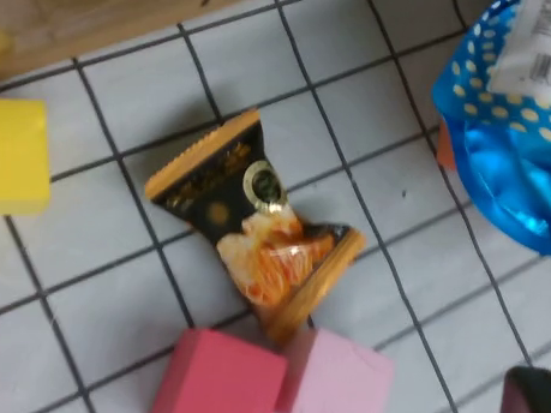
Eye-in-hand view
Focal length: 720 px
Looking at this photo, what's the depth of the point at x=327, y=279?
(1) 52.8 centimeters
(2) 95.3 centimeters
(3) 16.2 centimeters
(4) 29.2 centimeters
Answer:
4
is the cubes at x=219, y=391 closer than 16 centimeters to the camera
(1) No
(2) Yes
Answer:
1
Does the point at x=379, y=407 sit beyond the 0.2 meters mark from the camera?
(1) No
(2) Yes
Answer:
2
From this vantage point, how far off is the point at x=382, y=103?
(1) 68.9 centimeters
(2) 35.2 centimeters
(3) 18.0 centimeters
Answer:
2
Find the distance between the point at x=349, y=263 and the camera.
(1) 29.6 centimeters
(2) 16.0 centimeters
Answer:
1
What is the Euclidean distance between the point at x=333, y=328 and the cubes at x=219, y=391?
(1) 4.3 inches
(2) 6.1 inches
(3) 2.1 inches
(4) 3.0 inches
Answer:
4
